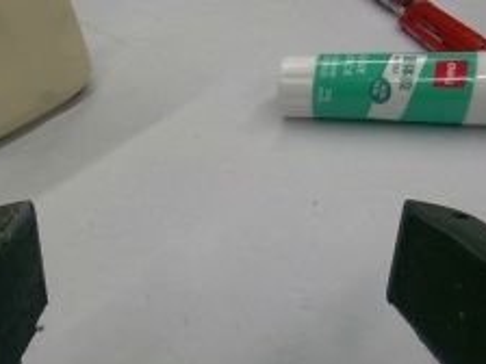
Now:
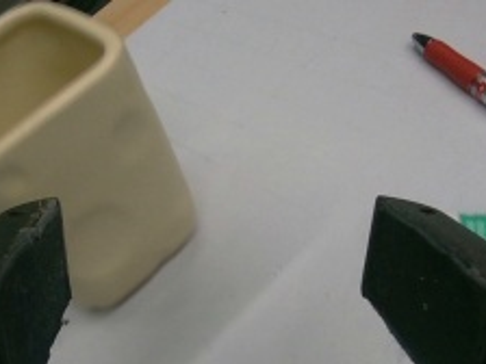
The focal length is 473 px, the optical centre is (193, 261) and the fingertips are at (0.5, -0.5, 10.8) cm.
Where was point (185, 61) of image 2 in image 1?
out of view
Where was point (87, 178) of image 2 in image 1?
out of view
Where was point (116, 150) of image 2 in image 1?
out of view
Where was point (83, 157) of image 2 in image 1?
out of view
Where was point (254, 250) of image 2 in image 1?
[141, 104]
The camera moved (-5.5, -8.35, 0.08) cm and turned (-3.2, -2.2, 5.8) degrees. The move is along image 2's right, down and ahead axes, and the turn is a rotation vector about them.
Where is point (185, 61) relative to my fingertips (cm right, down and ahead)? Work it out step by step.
Match in image 1: out of view, so can't triangulate
Depth: about 33.3 cm
Right of the camera = (x - centre x) * depth / focal length = (185 - 193) * 33.3 / 473 = -0.6 cm
Down from the camera = (y - centre y) * depth / focal length = (61 - 261) * 33.3 / 473 = -14.1 cm
Offset = (right, down, depth) - fingertips = (-0.6, -14.1, 33.3) - (0.5, -0.5, 10.8) = (-1.1, -13.6, 22.5) cm
If I closed now, would that point be between the fingertips? no
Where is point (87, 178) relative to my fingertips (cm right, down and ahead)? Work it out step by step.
Match in image 1: out of view, so can't triangulate
Depth: about 17.9 cm
Right of the camera = (x - centre x) * depth / focal length = (87 - 193) * 17.9 / 473 = -4.0 cm
Down from the camera = (y - centre y) * depth / focal length = (178 - 261) * 17.9 / 473 = -3.1 cm
Offset = (right, down, depth) - fingertips = (-4.0, -3.1, 17.9) - (0.5, -0.5, 10.8) = (-4.5, -2.6, 7.1) cm
If I closed now, would that point be between the fingertips? no
